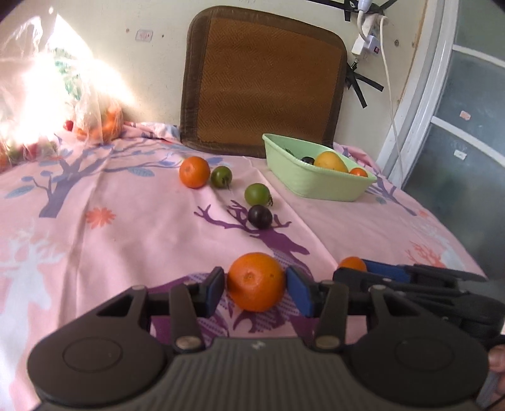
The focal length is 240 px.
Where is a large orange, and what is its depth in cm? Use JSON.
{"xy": [255, 281], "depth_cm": 13.7}
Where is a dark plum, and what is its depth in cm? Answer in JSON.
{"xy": [259, 217], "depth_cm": 23.4}
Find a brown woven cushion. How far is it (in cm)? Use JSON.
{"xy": [265, 82], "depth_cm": 45.3}
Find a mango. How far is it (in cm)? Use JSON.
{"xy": [330, 160], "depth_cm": 36.2}
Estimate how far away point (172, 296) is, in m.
0.086
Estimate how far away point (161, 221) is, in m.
0.211
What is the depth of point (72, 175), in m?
0.227
